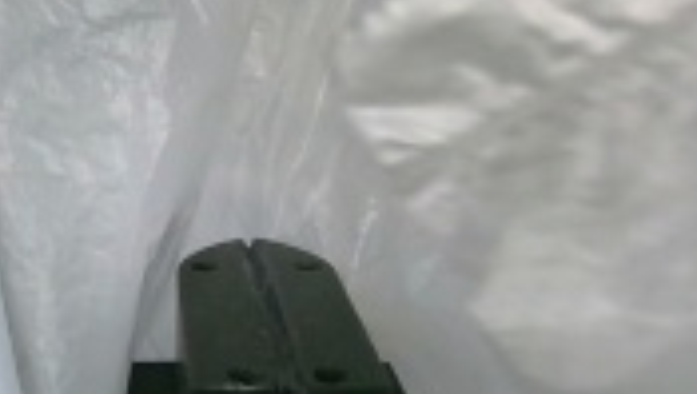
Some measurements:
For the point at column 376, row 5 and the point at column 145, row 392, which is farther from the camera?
point at column 376, row 5

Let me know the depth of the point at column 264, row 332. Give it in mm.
90

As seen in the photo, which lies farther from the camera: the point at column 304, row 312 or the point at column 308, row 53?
point at column 308, row 53

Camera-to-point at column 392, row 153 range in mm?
169

